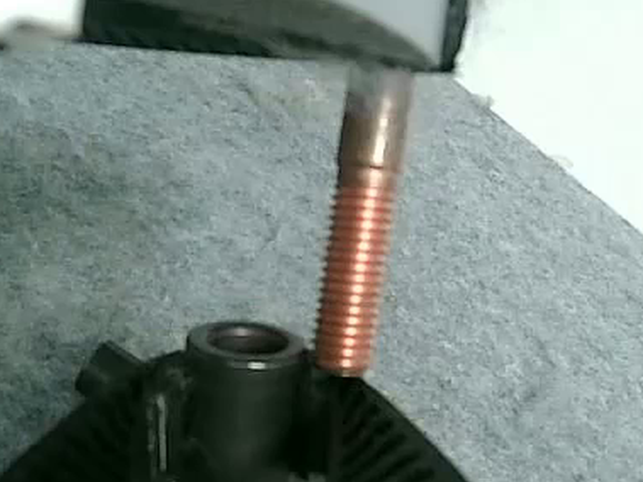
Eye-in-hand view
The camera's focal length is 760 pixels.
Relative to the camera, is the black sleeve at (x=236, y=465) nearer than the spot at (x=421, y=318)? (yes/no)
Yes
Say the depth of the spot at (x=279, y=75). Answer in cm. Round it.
Its depth is about 41 centimetres.
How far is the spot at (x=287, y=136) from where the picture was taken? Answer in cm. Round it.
Looks like 37 centimetres.
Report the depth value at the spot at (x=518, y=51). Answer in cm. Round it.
48 centimetres, roughly.
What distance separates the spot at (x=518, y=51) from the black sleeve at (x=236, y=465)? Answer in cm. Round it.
About 41 centimetres, straight-line.
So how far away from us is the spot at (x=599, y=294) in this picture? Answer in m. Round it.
Roughly 0.39 metres.
